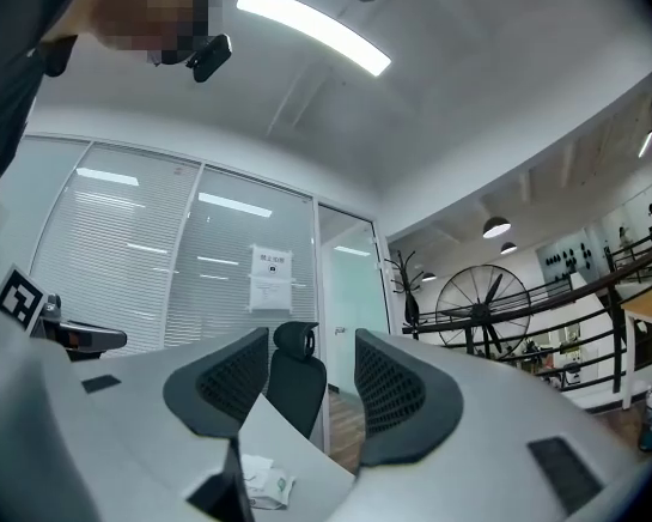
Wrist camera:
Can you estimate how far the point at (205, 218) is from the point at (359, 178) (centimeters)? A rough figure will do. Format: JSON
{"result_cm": 201}

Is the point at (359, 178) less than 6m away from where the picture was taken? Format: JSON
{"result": true}

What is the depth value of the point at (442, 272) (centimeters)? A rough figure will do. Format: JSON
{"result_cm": 410}

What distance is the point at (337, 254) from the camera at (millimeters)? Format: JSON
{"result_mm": 1791}

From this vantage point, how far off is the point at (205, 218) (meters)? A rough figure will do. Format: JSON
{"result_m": 1.10}

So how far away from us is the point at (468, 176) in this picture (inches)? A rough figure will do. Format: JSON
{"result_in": 58}

